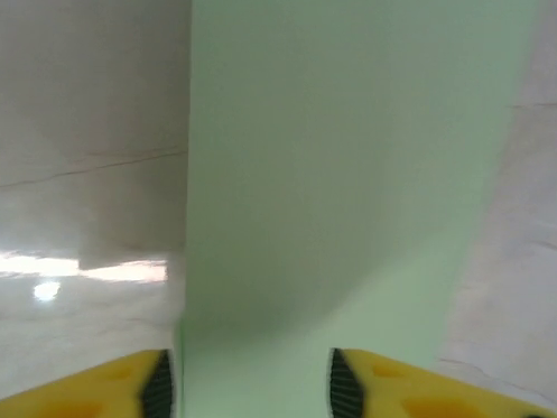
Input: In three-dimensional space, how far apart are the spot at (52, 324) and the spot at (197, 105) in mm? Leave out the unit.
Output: 71
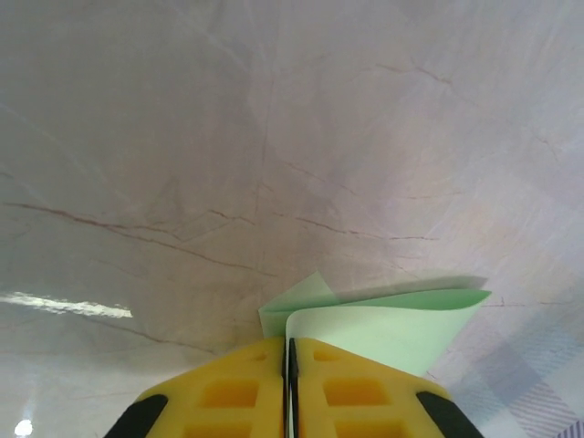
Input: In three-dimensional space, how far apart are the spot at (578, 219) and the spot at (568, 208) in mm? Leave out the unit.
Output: 12
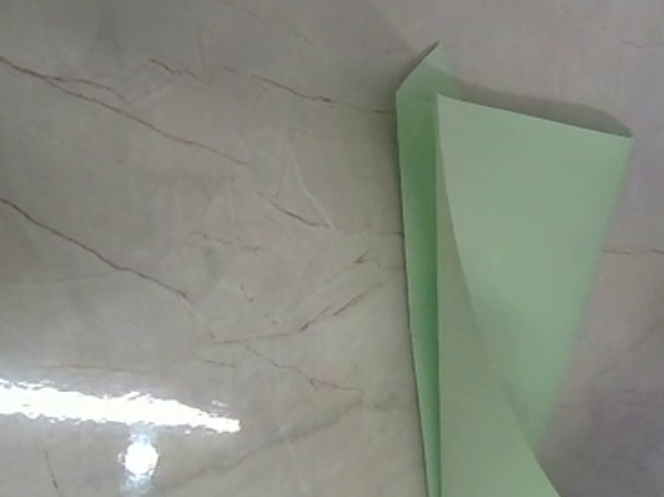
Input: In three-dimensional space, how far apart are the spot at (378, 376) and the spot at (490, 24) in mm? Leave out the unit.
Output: 82
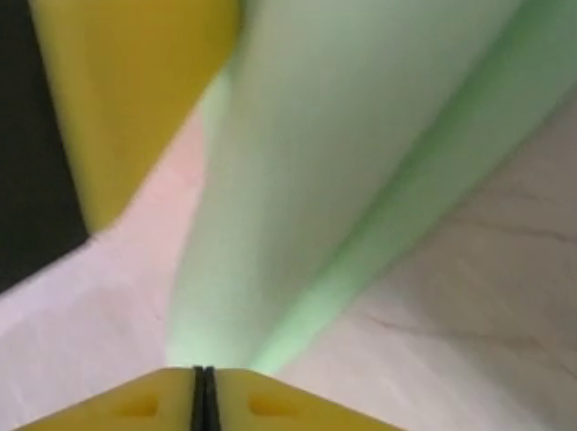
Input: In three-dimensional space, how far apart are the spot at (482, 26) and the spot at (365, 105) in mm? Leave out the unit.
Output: 18
